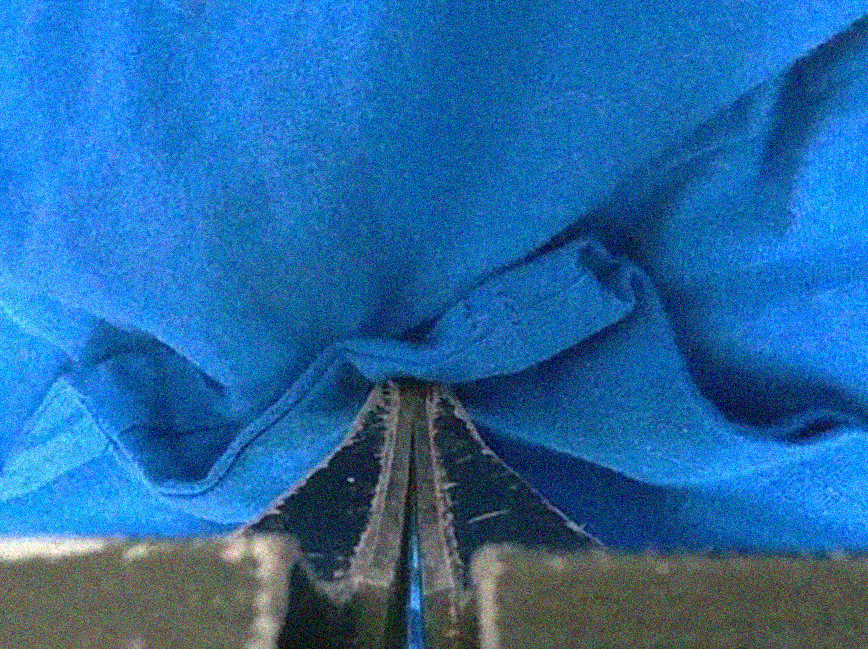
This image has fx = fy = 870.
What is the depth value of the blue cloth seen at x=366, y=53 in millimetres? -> 127
